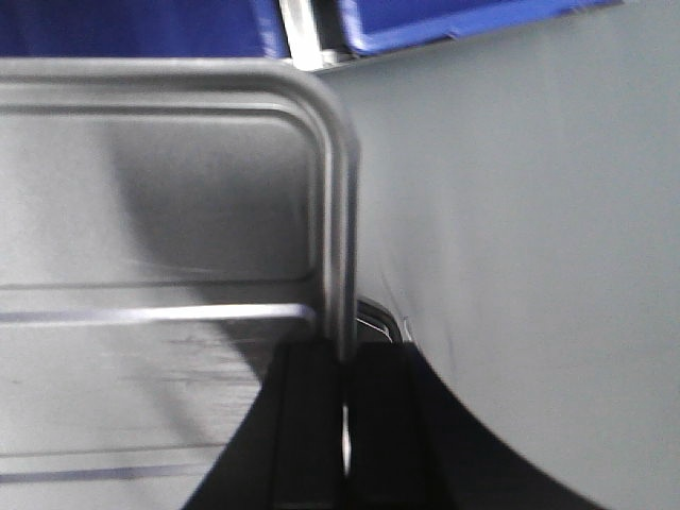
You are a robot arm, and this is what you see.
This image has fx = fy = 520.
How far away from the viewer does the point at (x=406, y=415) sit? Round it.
9 centimetres

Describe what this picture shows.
A close-up view past dark gripper fingers of a grey, metallic-looking tray or basin with a rounded rim on a plain grey surface, with blue objects along the top.

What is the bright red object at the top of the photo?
It's blue, not red.

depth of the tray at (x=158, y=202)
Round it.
11 centimetres

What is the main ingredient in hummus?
Chickpeas

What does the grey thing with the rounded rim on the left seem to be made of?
Metal, by the look of it

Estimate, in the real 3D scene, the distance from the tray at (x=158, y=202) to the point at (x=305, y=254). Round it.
3 centimetres

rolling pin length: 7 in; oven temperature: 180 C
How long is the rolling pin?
The rolling pin is 7 inches long.

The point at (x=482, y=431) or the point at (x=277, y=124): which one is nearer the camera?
The point at (x=482, y=431)

